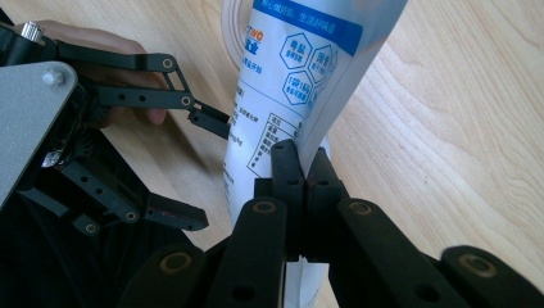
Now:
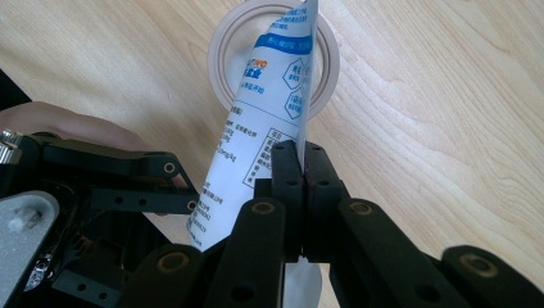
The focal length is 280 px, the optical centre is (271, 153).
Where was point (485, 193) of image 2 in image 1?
[493, 191]
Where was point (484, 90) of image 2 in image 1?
[506, 84]
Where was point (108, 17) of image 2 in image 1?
out of view
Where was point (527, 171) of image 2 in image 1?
[540, 173]
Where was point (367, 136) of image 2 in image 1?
[378, 120]
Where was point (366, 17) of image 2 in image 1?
out of view
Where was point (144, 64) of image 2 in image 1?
[153, 19]
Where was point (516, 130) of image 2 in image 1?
[534, 129]
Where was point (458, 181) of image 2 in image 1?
[467, 177]
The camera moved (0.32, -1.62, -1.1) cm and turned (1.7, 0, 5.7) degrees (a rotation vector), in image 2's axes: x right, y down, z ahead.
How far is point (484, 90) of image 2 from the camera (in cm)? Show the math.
Match in image 1: (506, 84)
Lens distortion: small
Without the rotation = (506, 84) rotated by (-1.7, 0, -5.7) degrees = (497, 70)
Parallax in y = 70 - 90 = -20 px
Pixels from centre = 70 - 153 = -83 px
Depth = (focal length * move down - pixels from centre * move ahead) / parallax = (280 * (-1.62) - (-83) * (-1.1)) / (-20) = (-453.6 - 91.3) / (-20) = -544.9 / (-20) = 27.2 cm
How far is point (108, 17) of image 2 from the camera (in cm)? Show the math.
Match in image 1: out of view, so can't triangulate
Estimated depth ~ 24.4 cm
